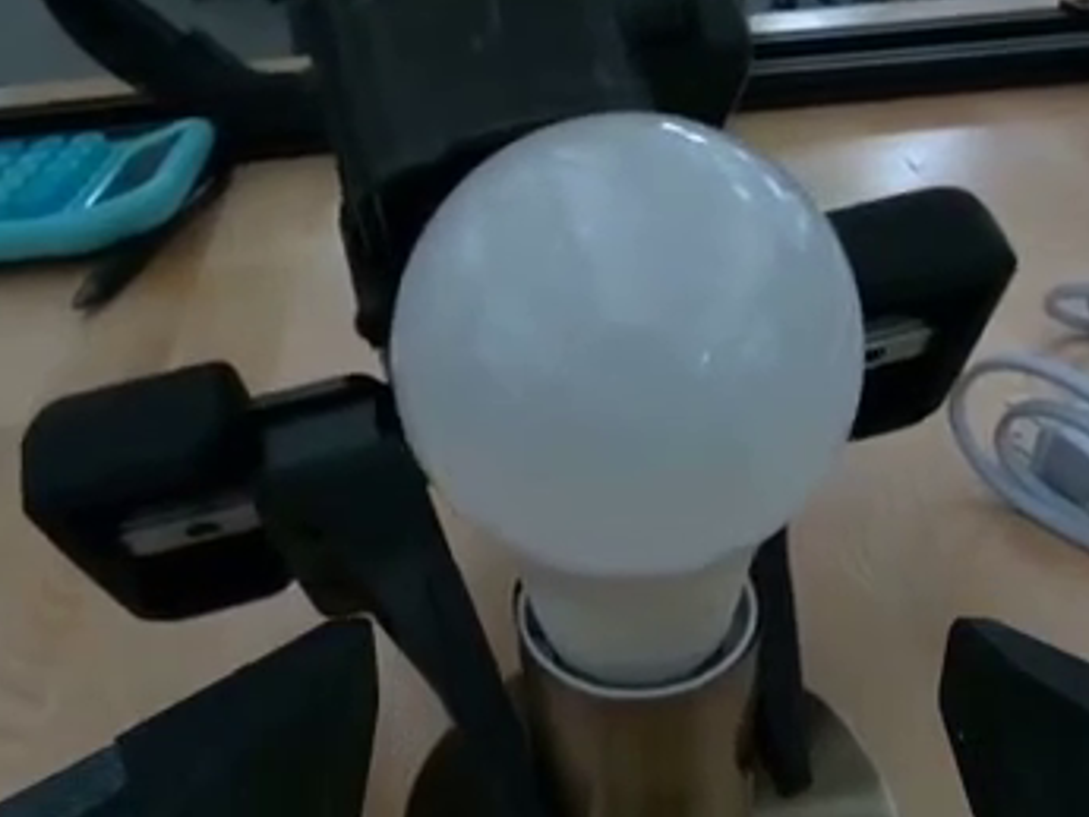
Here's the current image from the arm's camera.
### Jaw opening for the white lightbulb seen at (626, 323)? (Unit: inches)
2.0

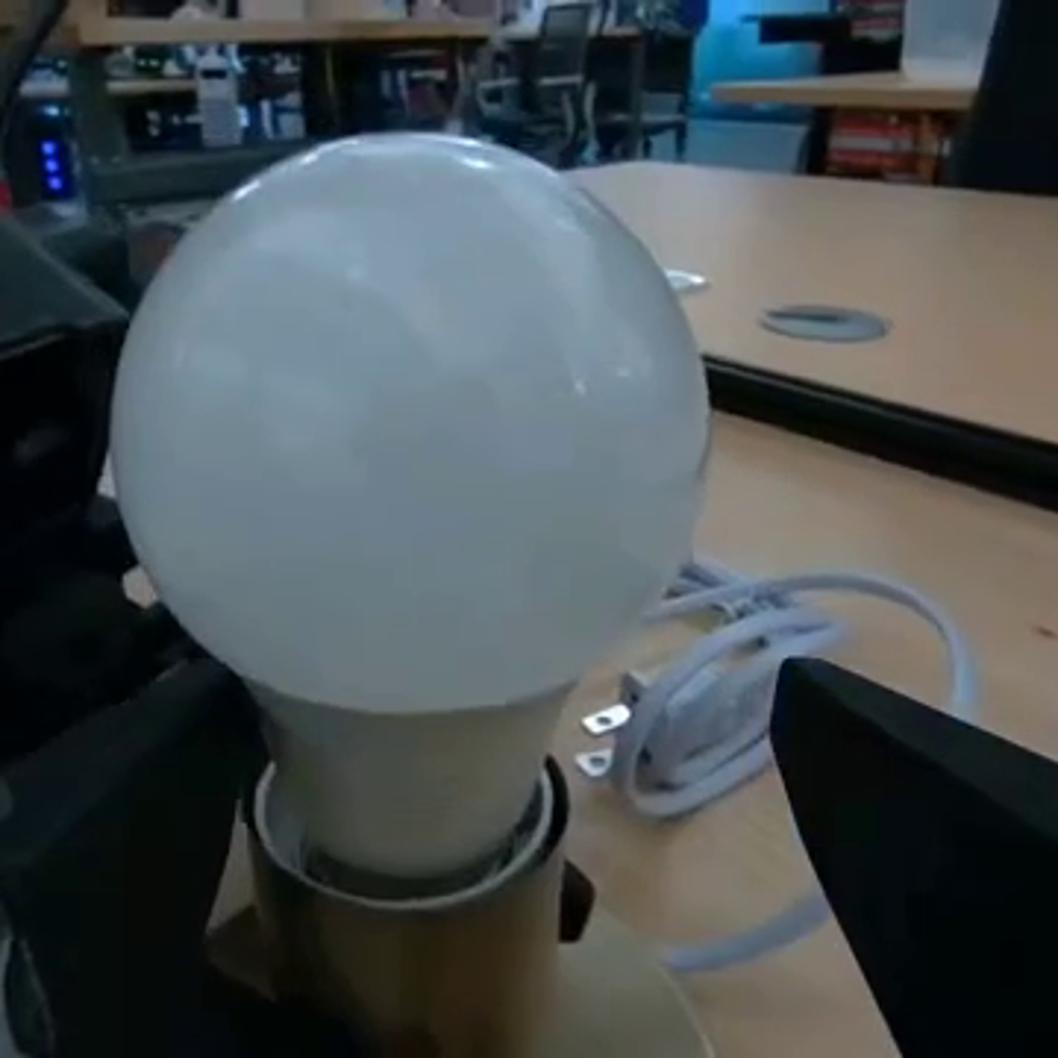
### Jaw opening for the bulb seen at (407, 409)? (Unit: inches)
2.0

